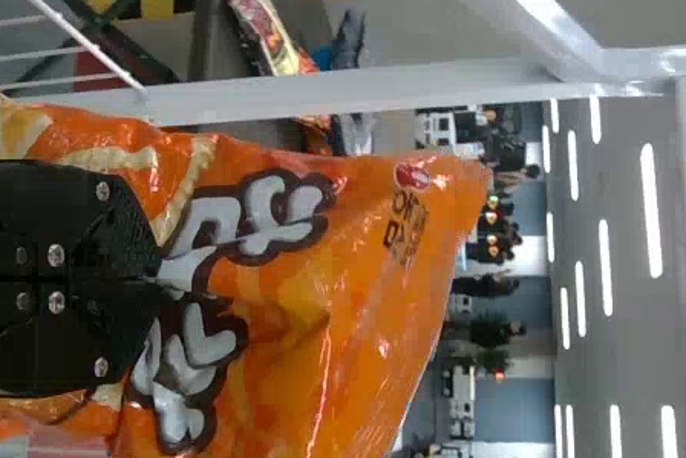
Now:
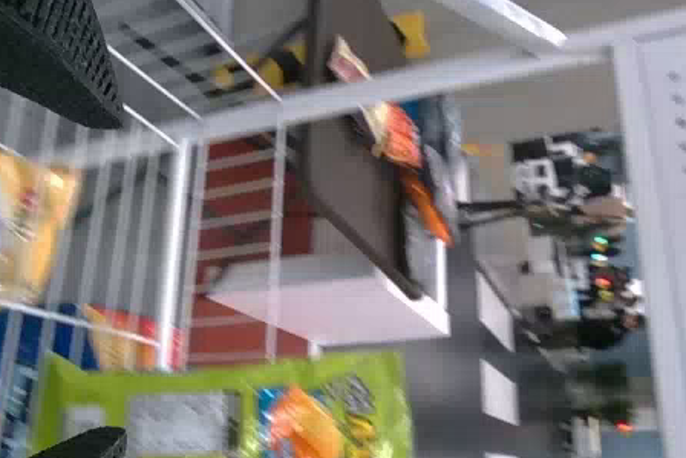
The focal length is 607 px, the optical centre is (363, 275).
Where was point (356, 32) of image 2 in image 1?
out of view
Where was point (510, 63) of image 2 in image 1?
[519, 85]
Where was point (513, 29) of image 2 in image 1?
[542, 40]
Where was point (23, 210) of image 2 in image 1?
out of view
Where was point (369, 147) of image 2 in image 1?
hidden
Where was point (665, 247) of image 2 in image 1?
out of view
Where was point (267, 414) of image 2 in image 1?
out of view
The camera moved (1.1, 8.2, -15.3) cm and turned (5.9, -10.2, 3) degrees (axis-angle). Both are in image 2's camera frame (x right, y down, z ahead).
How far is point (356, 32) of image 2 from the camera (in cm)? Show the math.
Same point in image 1: out of view, so can't triangulate
Estimated depth ≈ 144.4 cm
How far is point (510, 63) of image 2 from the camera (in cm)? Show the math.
Same point in image 1: (519, 85)
Lens distortion: small
Corrected for the turn = (519, 85) rotated by (-5.9, 10.2, -3) degrees = (626, 131)
Parallax in x = 626 − 510 = 116 px
Pixels from centre = 626 − 363 = 263 px
Depth = (focal length × move right − pixels from centre × move ahead) ÷ parallax = (607 × 1.1 − 263 × (-15.3)) ÷ 116 = (667.7 − (-4023.9)) ÷ 116 = 4691.6 ÷ 116 = 40.4 cm
